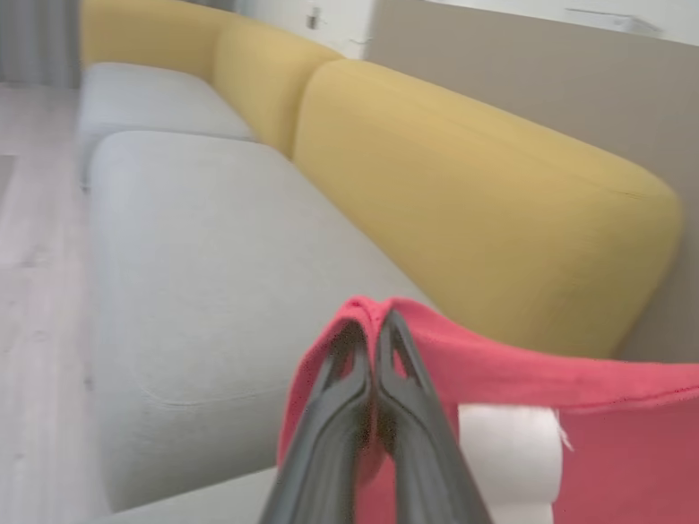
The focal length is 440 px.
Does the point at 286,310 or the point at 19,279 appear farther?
the point at 19,279

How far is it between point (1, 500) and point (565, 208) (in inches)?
39.83

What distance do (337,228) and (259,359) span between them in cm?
49.3

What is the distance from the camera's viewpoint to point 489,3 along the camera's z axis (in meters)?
1.474

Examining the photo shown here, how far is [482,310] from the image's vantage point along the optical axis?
80.6 centimetres

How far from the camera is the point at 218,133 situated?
156.2 centimetres

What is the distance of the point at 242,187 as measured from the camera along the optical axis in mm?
1112

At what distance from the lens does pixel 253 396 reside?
1.878ft

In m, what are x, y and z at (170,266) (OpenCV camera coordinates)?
(-0.294, 0.008, 0.737)

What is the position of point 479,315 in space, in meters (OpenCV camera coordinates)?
(0.246, 0.101, 0.810)

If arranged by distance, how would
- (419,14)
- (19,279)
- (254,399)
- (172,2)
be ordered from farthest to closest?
(172,2)
(419,14)
(19,279)
(254,399)

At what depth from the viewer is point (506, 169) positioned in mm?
771

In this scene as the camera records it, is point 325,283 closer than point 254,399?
No

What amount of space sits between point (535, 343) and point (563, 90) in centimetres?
60.0

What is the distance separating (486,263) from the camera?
0.800 metres

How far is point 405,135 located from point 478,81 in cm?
36.2

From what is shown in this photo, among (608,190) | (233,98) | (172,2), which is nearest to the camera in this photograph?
(608,190)

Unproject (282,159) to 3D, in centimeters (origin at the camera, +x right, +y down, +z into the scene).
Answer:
(-21.2, -32.7, 143.9)

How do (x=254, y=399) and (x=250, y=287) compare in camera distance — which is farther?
(x=250, y=287)

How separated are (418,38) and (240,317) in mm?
1180

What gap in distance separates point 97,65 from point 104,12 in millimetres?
333

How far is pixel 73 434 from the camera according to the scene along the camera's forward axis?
81.2cm

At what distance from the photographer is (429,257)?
0.933 meters
